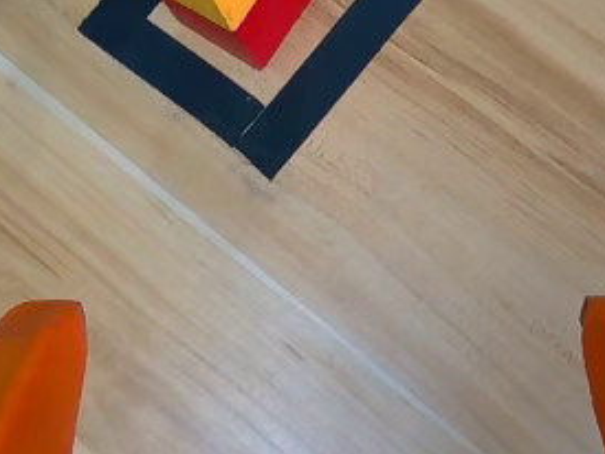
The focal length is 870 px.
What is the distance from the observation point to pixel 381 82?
321 millimetres

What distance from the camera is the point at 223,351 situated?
31.2cm

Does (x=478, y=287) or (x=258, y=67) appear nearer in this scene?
(x=478, y=287)

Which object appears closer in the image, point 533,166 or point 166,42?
point 533,166

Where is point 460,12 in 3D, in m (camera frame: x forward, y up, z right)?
(0.321, 0.078, 0.058)

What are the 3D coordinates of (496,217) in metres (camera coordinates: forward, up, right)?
(0.305, 0.003, 0.068)

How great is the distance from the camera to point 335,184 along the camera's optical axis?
1.039ft

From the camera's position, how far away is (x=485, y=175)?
30.8 cm

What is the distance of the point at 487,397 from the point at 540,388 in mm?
18

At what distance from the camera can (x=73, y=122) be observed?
0.339 metres

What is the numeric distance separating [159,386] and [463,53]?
6.46 inches

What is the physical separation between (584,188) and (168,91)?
15.8cm

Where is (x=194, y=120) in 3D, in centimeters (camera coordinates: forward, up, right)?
(33.1, 4.0, -4.1)

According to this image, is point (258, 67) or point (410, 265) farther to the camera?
point (258, 67)

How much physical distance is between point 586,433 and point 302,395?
0.098m

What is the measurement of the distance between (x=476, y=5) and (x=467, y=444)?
0.158m

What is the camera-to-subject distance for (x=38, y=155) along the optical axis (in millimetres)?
339

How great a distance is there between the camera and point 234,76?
1.088ft

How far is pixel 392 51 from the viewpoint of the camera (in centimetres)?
32.3

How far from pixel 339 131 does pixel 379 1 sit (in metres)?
0.052

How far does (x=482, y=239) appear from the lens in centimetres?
30.4
